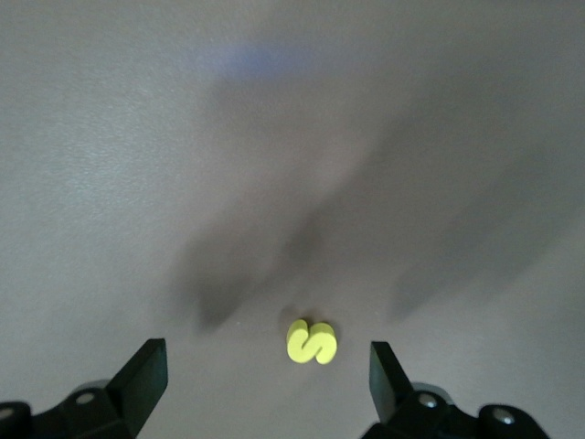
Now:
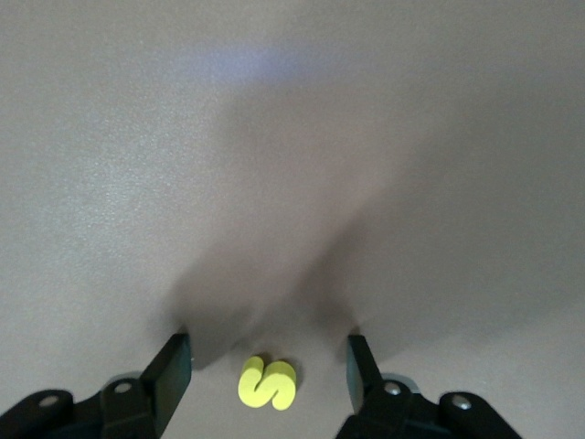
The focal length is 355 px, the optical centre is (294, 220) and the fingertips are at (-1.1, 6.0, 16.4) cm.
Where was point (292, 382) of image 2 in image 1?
[334, 339]
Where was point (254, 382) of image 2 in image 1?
[302, 341]
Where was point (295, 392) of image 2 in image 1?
[336, 347]
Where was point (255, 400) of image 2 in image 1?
[302, 356]
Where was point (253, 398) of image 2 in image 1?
[300, 355]
